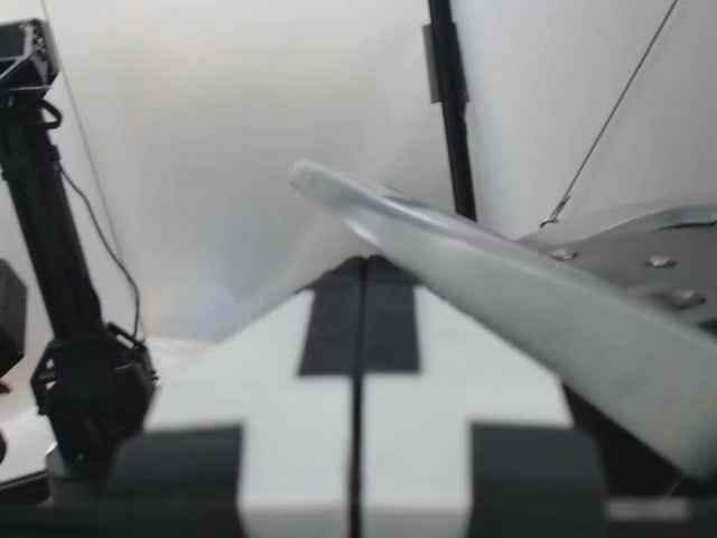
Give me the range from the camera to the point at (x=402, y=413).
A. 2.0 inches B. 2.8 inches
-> B. 2.8 inches
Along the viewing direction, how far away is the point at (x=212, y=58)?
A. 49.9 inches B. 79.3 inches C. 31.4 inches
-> C. 31.4 inches
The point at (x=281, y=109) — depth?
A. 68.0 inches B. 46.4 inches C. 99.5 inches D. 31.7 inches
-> D. 31.7 inches
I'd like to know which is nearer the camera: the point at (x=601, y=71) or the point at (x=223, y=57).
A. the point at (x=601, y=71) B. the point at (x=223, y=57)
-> A. the point at (x=601, y=71)
